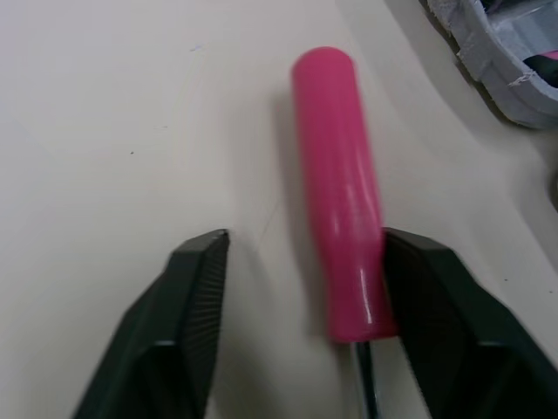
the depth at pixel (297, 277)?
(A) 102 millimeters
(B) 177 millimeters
A
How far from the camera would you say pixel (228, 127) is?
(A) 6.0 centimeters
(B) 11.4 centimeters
B
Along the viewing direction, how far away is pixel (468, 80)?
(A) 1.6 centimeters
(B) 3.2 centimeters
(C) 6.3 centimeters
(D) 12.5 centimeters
D
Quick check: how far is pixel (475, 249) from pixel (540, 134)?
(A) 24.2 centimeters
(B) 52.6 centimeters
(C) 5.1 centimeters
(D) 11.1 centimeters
C
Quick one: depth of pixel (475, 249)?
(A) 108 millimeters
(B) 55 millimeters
A
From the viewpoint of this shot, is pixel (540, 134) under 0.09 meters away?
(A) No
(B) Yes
A
